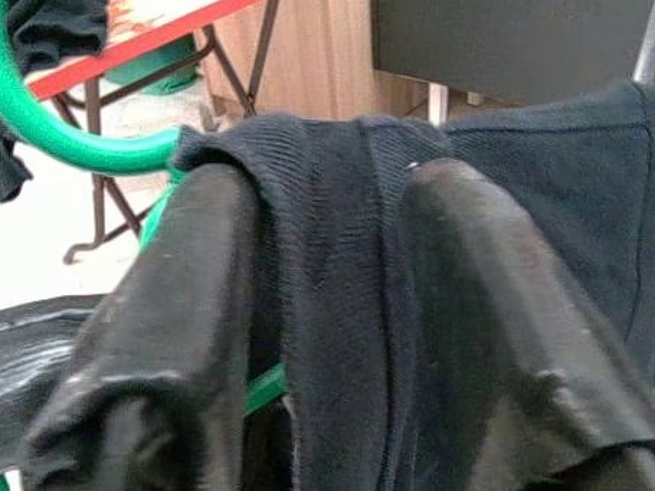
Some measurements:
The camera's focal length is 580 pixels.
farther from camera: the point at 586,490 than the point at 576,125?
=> no
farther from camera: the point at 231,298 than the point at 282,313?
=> no
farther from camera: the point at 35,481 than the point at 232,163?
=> no
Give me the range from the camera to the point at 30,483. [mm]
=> 61 millimeters
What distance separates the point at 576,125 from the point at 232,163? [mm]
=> 88 millimeters
